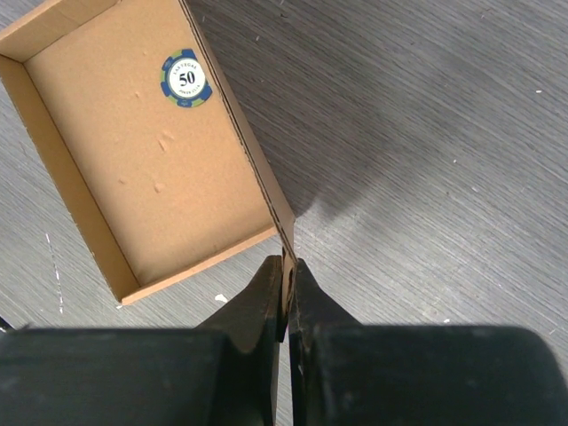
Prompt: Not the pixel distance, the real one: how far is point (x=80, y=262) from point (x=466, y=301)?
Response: 32.6 centimeters.

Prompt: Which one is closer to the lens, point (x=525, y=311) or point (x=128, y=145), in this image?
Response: Point (x=525, y=311).

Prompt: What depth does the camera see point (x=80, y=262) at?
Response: 35.4 centimeters.

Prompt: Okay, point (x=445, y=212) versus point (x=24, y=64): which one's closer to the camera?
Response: Point (x=445, y=212).

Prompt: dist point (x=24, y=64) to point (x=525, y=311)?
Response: 39.1 centimeters.

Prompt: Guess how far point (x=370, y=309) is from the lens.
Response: 27.4 centimeters.

